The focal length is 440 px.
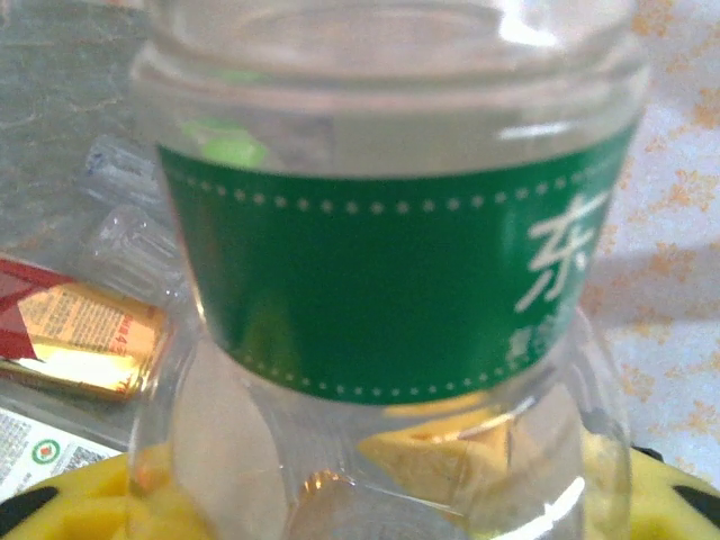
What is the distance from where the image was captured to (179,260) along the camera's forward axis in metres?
0.32

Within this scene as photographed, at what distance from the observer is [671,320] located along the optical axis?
0.58 meters

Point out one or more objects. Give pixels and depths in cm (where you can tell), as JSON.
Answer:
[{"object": "red-and-gold labelled bottle", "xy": [68, 338], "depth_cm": 25.8}, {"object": "green label", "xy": [394, 281]}]

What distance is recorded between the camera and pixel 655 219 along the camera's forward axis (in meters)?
0.57

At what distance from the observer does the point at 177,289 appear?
313 mm

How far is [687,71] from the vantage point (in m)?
0.52

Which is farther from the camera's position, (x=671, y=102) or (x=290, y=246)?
(x=671, y=102)

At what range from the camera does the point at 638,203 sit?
0.59 m

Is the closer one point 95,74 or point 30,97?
point 30,97

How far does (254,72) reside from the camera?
0.846 feet

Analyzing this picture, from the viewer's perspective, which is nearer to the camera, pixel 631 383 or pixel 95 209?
pixel 95 209

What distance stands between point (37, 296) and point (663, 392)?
2.382 feet

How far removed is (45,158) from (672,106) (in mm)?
674

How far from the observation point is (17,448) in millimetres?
235

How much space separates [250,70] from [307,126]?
6.2cm

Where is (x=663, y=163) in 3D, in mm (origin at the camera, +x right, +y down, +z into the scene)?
(392, -136, 557)

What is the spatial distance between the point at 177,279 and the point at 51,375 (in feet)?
0.31

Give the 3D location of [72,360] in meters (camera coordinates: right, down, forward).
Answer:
(-0.166, 0.053, 0.259)
